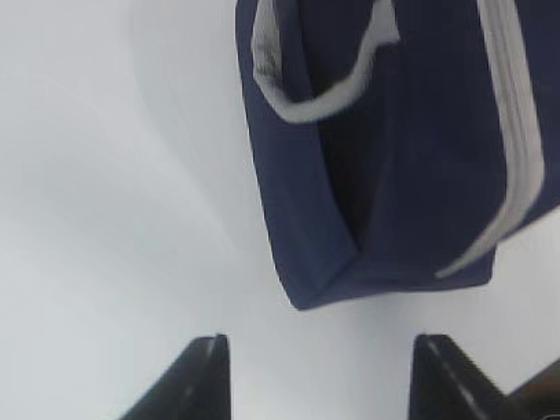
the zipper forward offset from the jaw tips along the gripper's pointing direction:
7 in
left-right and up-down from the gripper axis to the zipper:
Right: 3 in, up: 2 in
